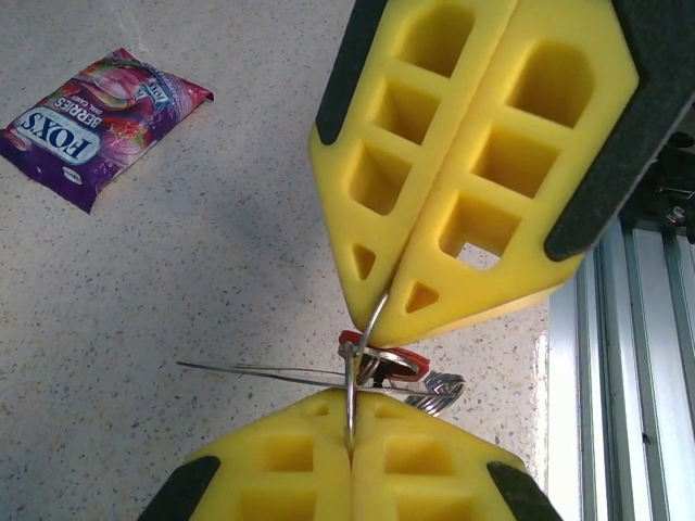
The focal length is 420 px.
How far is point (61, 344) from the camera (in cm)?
29.8
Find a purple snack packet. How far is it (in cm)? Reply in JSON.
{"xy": [88, 130], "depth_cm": 37.1}
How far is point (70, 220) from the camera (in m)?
0.355
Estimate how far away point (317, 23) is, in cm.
49.3
